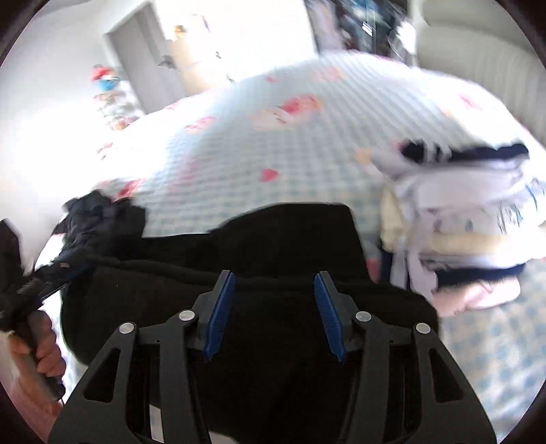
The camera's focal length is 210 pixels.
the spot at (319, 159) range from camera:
38 cm.
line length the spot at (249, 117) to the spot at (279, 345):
61 cm.
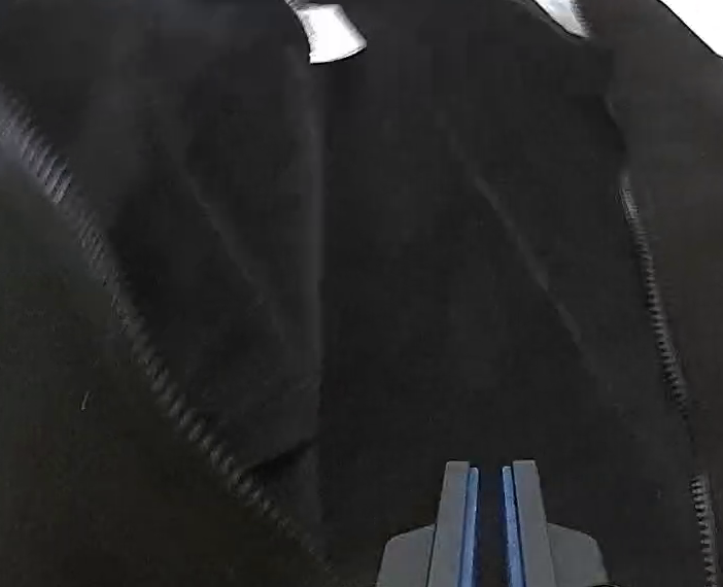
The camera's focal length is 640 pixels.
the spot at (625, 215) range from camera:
26 cm.
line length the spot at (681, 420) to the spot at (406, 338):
11 cm.
